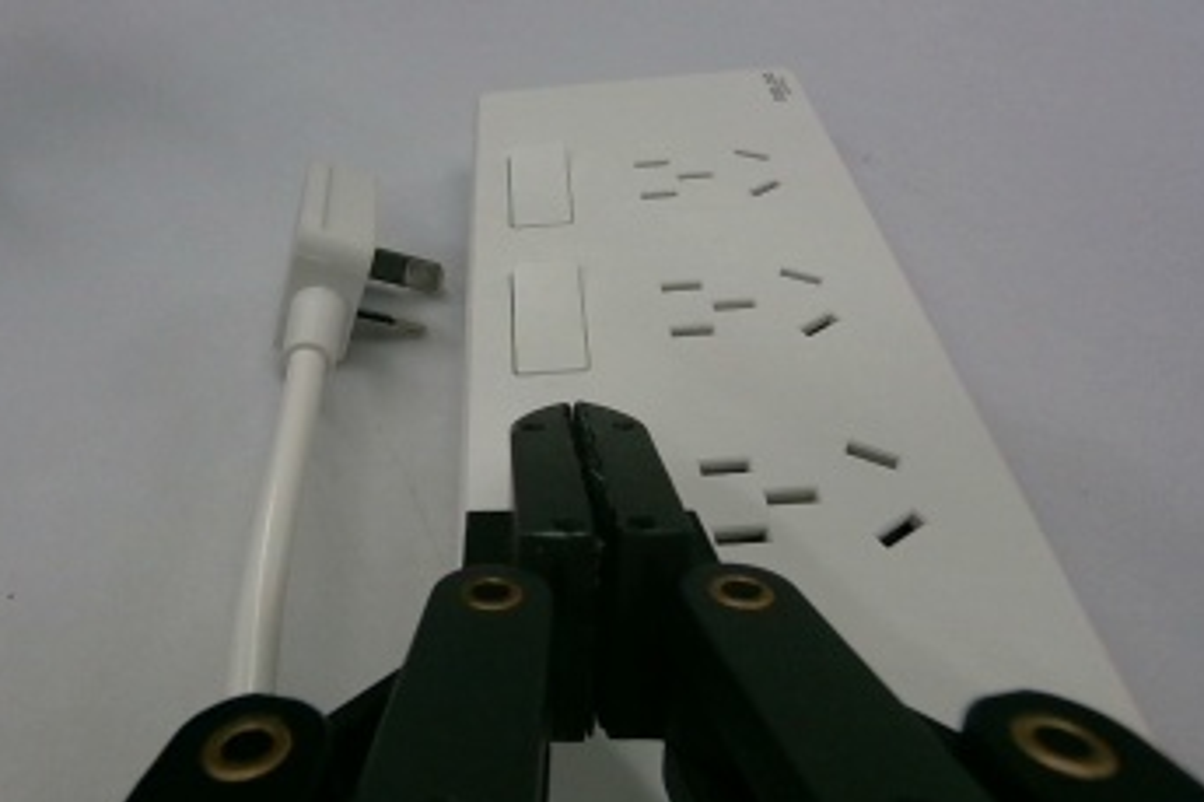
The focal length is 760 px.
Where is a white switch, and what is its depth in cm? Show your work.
Position in the image: (551, 348)
Opposite edges: (512, 318), (582, 318)
Apparent size = 582 - 512 = 70 px
Real size ~ 1.3 cm
Depth = focal length * real size / apparent size = 760 * 1.3 / 70 = 14.1 cm
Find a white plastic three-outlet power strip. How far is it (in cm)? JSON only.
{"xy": [691, 295], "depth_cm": 14.6}
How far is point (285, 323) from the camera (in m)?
0.155
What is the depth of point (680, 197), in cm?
16.7
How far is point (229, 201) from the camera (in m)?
0.228
